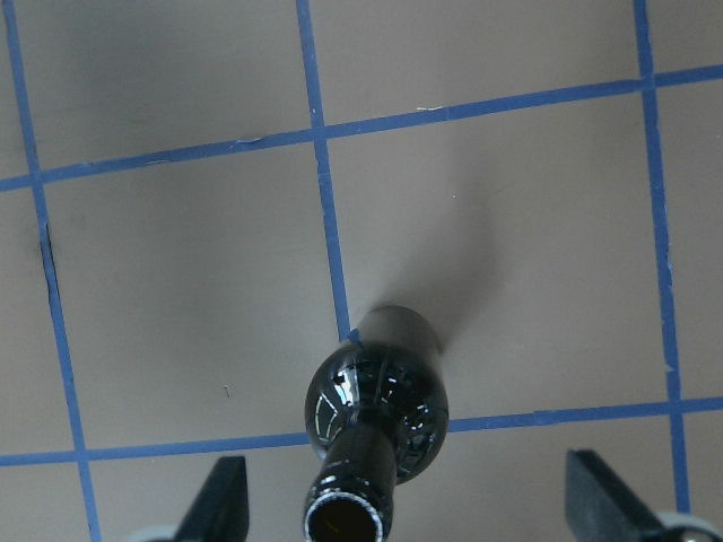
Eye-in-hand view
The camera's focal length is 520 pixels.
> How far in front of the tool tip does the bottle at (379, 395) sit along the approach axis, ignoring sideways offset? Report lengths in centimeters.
7.5 cm
